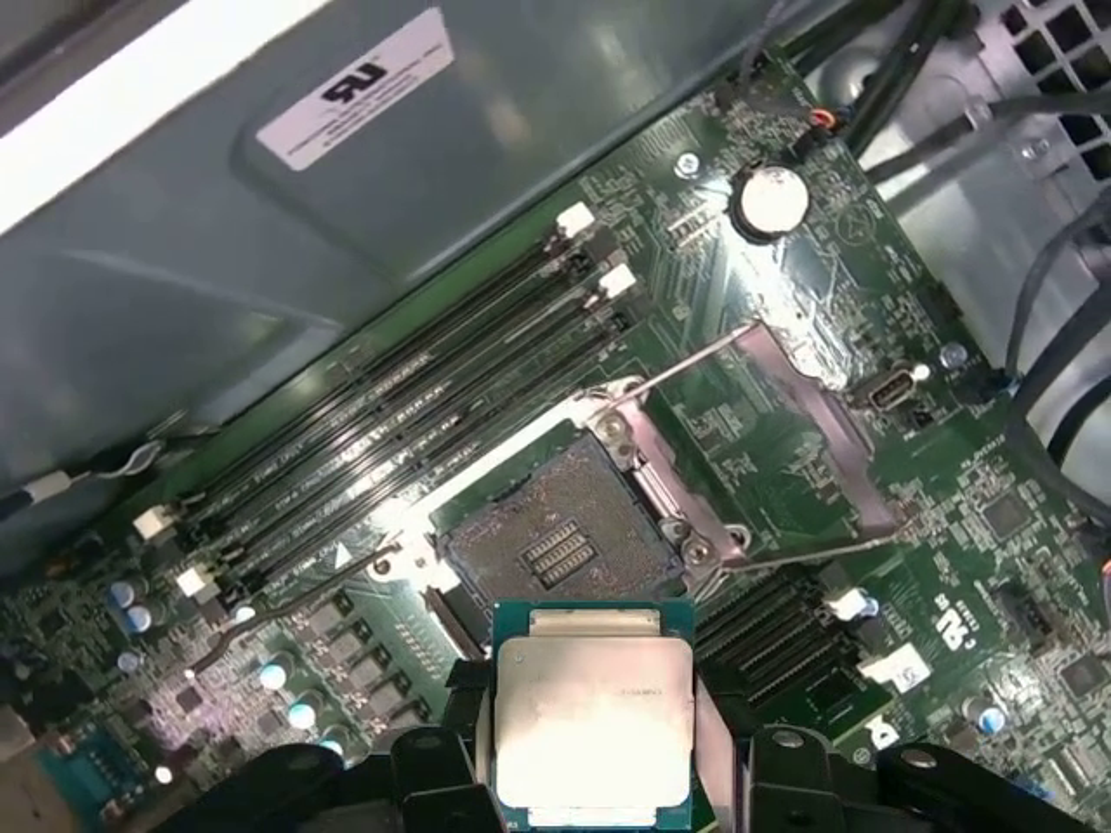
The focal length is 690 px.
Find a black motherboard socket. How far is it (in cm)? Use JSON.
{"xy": [559, 540], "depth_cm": 21.3}
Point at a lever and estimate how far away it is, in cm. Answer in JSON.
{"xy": [686, 365], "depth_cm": 21.2}
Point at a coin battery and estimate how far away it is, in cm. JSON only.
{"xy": [773, 198], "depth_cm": 20.4}
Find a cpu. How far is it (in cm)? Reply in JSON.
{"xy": [594, 719], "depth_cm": 14.4}
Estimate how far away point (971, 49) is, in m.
0.223
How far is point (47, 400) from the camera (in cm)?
12.8
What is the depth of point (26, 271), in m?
0.088
